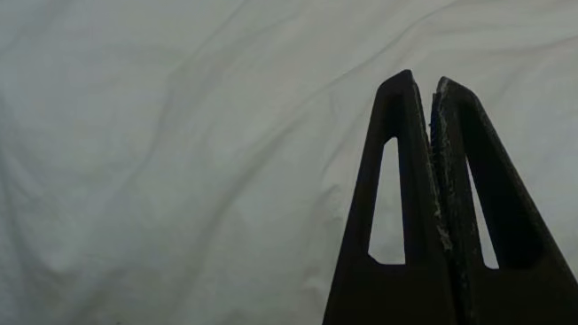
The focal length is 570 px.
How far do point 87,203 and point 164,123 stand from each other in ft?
0.251

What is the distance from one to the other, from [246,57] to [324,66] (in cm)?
5.9

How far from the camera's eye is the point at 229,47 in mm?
446

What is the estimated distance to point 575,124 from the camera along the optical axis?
0.356m

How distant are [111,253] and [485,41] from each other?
0.314 metres

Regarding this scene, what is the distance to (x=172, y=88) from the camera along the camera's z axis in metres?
0.439

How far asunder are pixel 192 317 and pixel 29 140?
6.92 inches

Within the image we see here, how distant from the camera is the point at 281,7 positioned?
0.464 metres

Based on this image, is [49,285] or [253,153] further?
[49,285]

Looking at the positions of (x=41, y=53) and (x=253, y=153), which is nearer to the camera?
(x=253, y=153)

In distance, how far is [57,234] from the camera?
43.9 centimetres

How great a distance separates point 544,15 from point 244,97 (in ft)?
0.822

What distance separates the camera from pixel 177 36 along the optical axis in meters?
0.459

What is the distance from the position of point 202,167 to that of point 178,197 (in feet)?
0.086

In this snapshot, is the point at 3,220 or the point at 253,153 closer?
the point at 253,153

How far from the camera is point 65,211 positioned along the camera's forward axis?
1.436 ft

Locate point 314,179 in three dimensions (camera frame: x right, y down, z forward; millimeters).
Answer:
(18, 11, 390)

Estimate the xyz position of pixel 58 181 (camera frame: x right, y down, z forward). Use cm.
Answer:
(-16.1, 1.2, 44.1)

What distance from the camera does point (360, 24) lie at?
17.50 inches

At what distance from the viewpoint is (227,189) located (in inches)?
15.99

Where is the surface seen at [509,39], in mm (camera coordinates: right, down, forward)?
(171, -96, 420)
